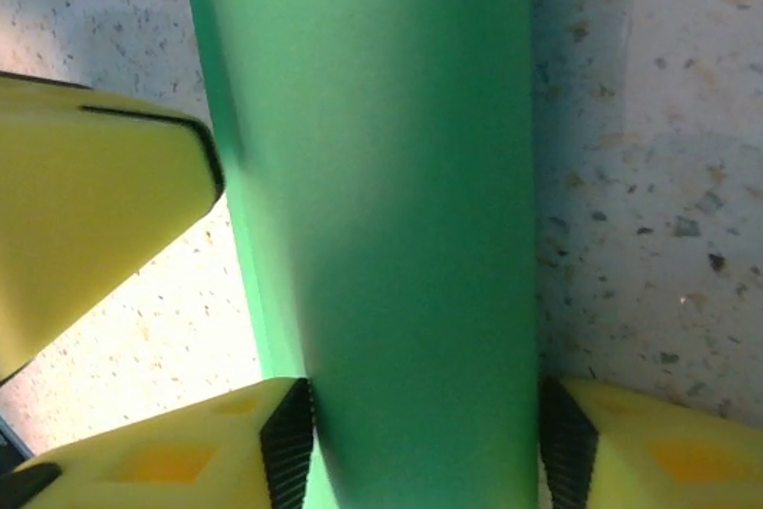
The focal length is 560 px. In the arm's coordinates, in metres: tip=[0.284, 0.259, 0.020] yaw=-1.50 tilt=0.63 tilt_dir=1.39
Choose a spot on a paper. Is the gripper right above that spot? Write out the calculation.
Paper: pixel (388, 133)
Where the gripper would land: (427, 404)
Offset right in the image ≈ 0.004 m
Offset up in the image ≈ 0.048 m
Image right, in the arm's axes = (cos(yaw), sin(yaw)) = (cos(-1.50), sin(-1.50)) = (0.071, -0.997)
Image up, in the arm's axes = (-sin(yaw), cos(yaw)) = (0.997, 0.071)
Move = offset right · image right + offset up · image up = 0.004 · (0.071, -0.997) + 0.048 · (0.997, 0.071) = (0.048, -0.001) m
New position = tip + move = (0.284, 0.259) + (0.048, -0.001) = (0.332, 0.258) m
Distance to move = √(0.048² + (-0.001)²) = 0.048 m
Lined up (within 0.02 m)? 0.048 ≥ 0.02, so no
